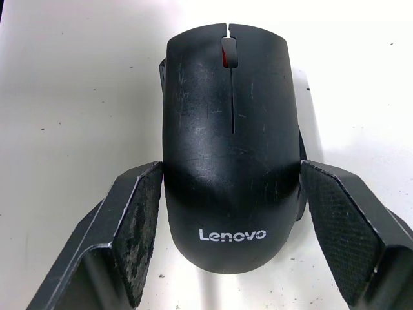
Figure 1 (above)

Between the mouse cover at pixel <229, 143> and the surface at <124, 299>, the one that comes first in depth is the surface at <124, 299>.
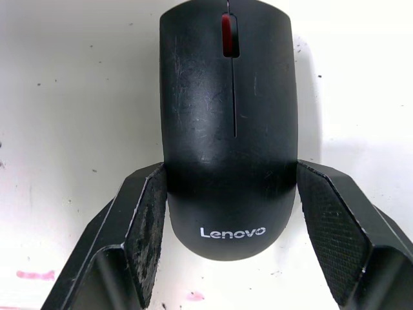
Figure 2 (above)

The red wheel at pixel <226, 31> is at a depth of 88 mm.
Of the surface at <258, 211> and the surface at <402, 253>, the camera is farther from the surface at <258, 211>.
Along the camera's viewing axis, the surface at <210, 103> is 88 mm out.
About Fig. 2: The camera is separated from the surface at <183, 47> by 92 mm.
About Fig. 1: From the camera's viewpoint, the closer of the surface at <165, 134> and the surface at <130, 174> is the surface at <130, 174>.
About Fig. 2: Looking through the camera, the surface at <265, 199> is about 90 mm away.
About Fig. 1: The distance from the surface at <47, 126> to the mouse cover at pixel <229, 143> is 97 mm.
